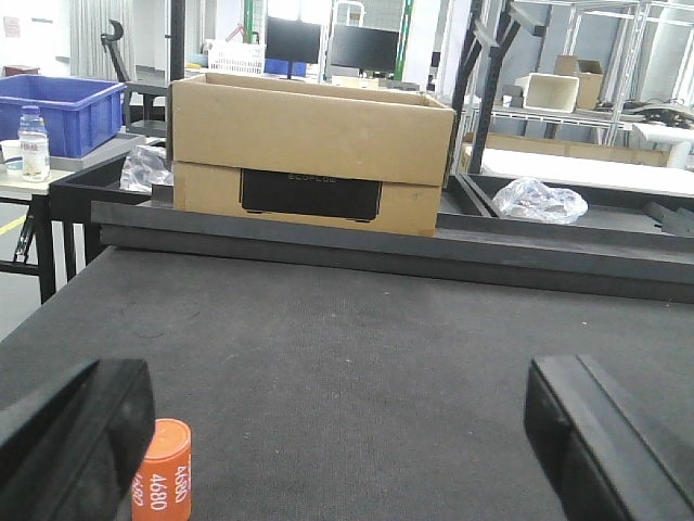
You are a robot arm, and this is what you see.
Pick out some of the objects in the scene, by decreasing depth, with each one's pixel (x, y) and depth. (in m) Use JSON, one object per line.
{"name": "clear plastic bag", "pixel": [529, 199], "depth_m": 1.702}
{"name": "blue plastic crate", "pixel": [79, 115], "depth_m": 1.476}
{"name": "clear plastic bag", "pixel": [145, 166], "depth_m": 1.434}
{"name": "clear plastic bottle", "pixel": [33, 134], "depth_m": 1.314}
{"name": "cardboard box", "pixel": [400, 207], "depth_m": 0.949}
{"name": "cardboard box", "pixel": [219, 119], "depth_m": 0.870}
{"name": "orange cylinder", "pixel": [161, 488], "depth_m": 0.410}

